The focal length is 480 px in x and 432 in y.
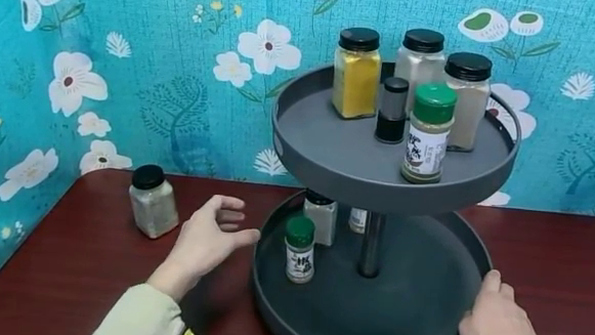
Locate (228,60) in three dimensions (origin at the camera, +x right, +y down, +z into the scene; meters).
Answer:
(-0.099, -0.169, 0.682)

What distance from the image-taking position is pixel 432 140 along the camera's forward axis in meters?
0.418

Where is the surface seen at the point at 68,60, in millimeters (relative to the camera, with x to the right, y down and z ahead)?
(-334, -173, 701)

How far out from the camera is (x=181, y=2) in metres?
0.609

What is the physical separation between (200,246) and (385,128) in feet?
0.775

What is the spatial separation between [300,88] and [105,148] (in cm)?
43.3

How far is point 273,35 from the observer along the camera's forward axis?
634mm

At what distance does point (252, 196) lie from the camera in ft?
2.820

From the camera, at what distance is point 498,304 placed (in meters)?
0.553

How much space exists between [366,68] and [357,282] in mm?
342

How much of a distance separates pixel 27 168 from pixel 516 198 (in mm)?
716

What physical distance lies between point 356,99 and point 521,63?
0.244 metres

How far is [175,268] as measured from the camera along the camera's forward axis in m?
0.511

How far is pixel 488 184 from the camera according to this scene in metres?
0.445

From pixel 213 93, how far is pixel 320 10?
0.233 m

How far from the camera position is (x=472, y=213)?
0.812 m

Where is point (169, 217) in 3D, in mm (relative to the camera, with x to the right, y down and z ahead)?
(-187, 79, 742)

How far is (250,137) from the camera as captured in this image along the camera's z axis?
776 millimetres
